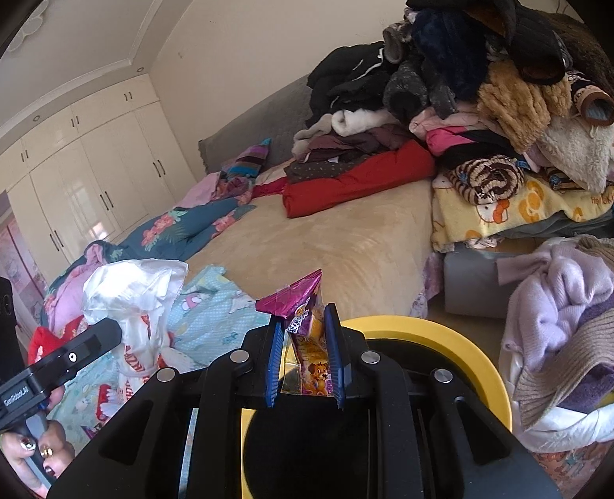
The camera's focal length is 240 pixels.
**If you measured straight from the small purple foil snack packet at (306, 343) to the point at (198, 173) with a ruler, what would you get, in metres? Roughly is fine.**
3.24 metres

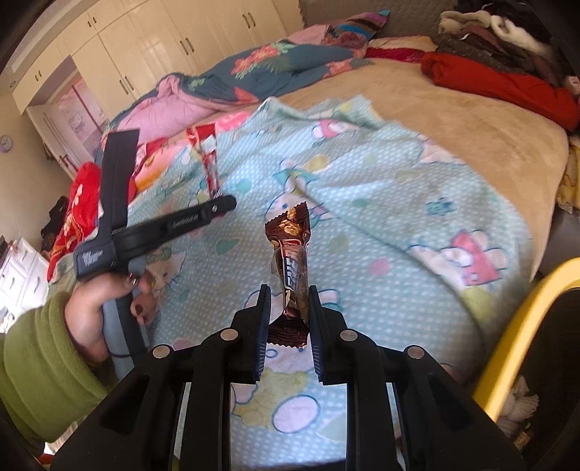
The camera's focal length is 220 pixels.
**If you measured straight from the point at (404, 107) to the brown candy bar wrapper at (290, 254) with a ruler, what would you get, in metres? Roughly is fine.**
0.42 metres

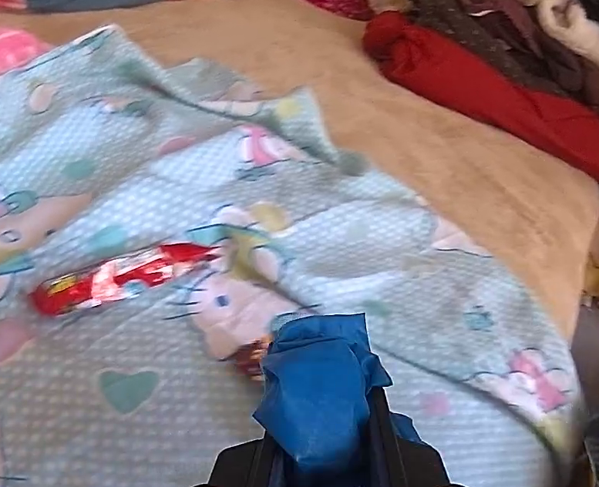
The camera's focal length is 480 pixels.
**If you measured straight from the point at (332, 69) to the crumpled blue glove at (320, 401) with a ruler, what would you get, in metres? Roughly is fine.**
0.65 metres

